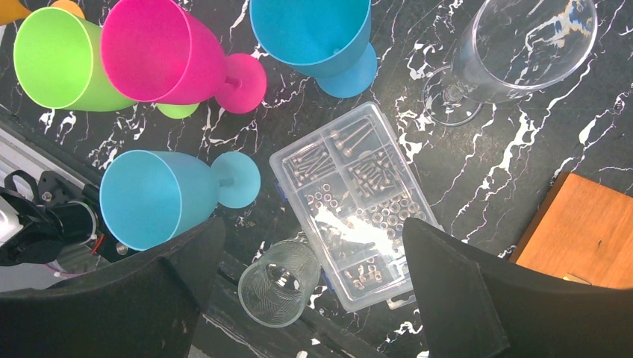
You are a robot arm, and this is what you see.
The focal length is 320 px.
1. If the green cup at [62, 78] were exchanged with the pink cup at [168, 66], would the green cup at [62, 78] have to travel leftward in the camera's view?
no
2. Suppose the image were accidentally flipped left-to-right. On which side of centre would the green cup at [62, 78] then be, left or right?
right
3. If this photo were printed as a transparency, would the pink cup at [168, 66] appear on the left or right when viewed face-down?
right
